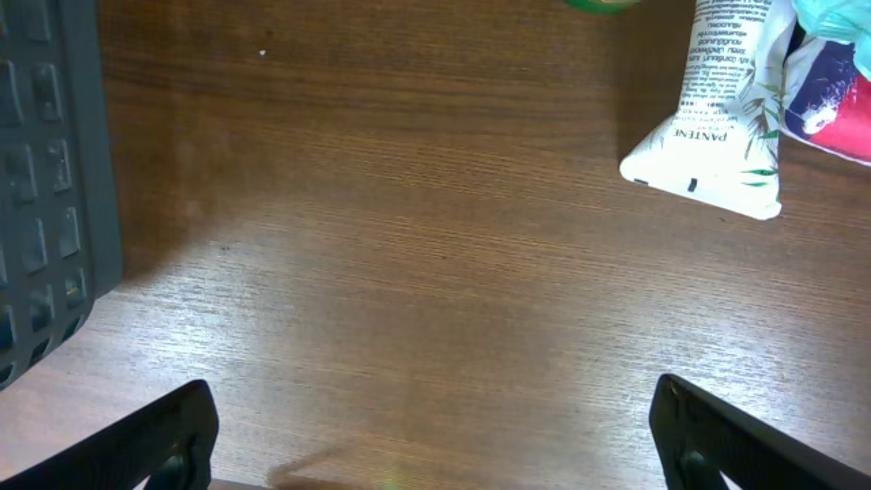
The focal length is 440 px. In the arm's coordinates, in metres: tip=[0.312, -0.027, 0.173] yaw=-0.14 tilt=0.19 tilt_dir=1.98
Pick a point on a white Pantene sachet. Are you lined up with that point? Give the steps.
White Pantene sachet: pixel (705, 157)
Going straight down, the gripper lands at: (465, 214)
Offset right in the picture ≈ 0.112 m
Offset up in the picture ≈ 0.042 m
Picture right, in the arm's axes = (cos(yaw), sin(yaw)) = (cos(-0.14), sin(-0.14)) = (0.990, -0.140)
Picture up, in the arm's axes = (-sin(yaw), cos(yaw)) = (0.140, 0.990)
Move = offset right · picture right + offset up · picture up = 0.112 · (0.990, -0.140) + 0.042 · (0.140, 0.990) = (0.117, 0.026) m
Target = tip + move = (0.312, -0.027) + (0.117, 0.026) = (0.429, -0.001) m
Length of the move = √(0.117² + 0.026²) = 0.120 m
Lined up (within 0.02 m)? 0.120 ≥ 0.02, so no
